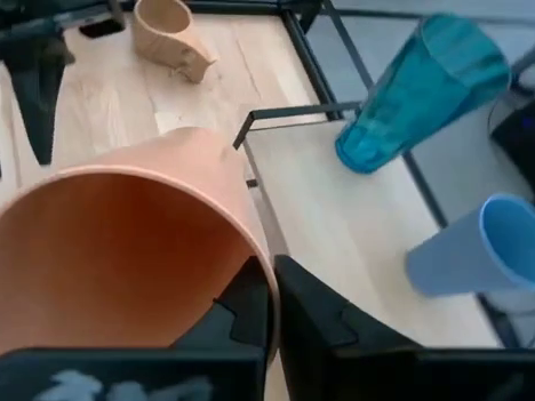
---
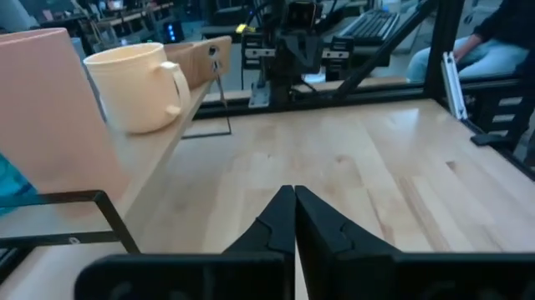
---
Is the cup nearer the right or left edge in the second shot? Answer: Left
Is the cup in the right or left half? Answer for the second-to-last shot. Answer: Right
